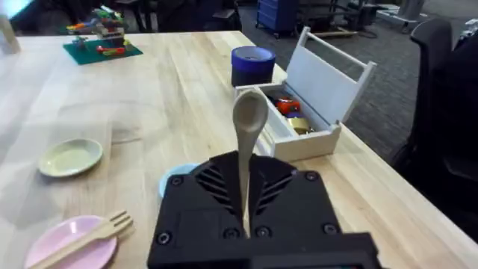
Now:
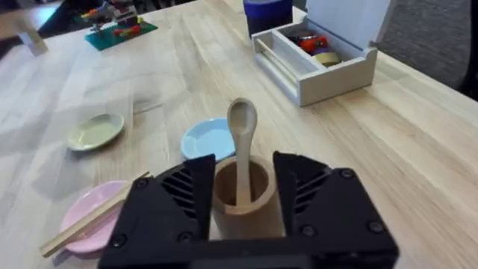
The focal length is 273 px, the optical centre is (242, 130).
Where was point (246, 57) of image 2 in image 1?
[226, 104]
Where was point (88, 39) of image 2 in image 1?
[68, 49]
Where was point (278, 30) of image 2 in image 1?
[260, 87]
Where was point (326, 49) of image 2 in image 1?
[298, 114]
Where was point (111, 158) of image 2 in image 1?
[84, 188]
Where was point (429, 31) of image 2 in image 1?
[380, 93]
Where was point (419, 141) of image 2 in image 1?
[365, 214]
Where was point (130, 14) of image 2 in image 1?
[117, 35]
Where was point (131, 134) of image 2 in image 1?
[108, 165]
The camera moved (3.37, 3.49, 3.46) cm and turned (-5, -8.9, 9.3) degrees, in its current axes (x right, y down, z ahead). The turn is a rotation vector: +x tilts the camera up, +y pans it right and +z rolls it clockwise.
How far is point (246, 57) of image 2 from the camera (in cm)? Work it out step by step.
In image 1: (226, 104)
Lens distortion: small
Without the rotation = (226, 104) rotated by (5, 8.9, -9.3) degrees = (262, 79)
Parallax in y = 79 - 57 = 22 px
Pixels from centre = 79 - 130 = -51 px
Depth = (focal length × move down - pixels from centre × move ahead) / parallax = (273 × 3.49 - (-51) × 3.46) / 22 = (952.77 - (-176.46)) / 22 = 1129.23 / 22 = 51.3 cm
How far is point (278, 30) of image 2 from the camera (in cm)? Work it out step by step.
In image 1: (260, 87)
Lens distortion: small
Without the rotation = (260, 87) rotated by (5, 8.9, -9.3) degrees = (294, 55)
Parallax in y = 55 - 30 = 25 px
Pixels from centre = 55 - 130 = -75 px
Depth = (focal length × move down - pixels from centre × move ahead) / parallax = (273 × 3.49 - (-75) × 3.46) / 25 = (952.77 - (-259.5)) / 25 = 1212.27 / 25 = 48.5 cm
